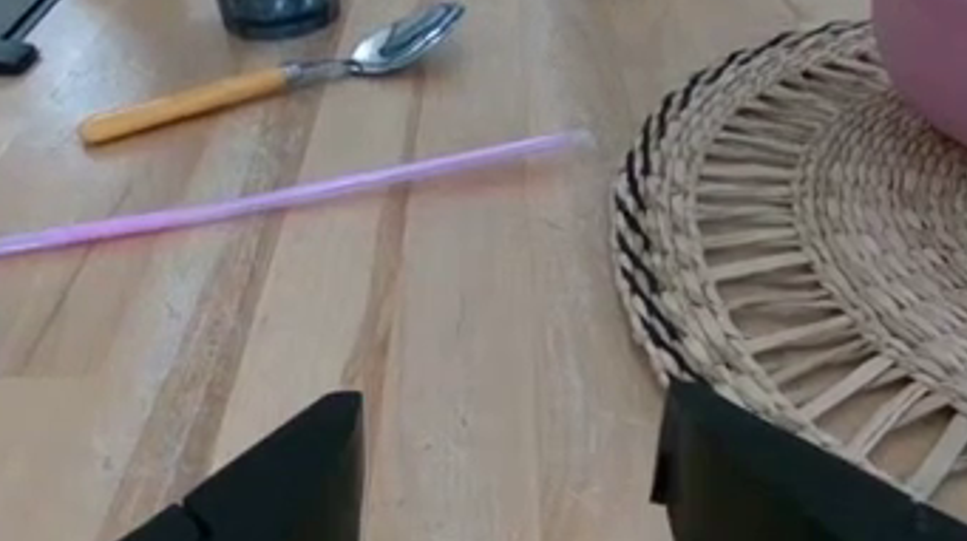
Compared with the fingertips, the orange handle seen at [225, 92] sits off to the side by 10.1 centimeters to the left.
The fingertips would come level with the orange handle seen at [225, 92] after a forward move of 33.6 centimeters.
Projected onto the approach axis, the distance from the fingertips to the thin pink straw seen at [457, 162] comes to 27.1 centimeters.
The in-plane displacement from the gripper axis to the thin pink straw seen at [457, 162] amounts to 0.6 centimeters to the right and 3.7 centimeters down.
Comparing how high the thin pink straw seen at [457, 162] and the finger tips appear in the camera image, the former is higher.
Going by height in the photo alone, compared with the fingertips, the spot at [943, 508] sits lower.
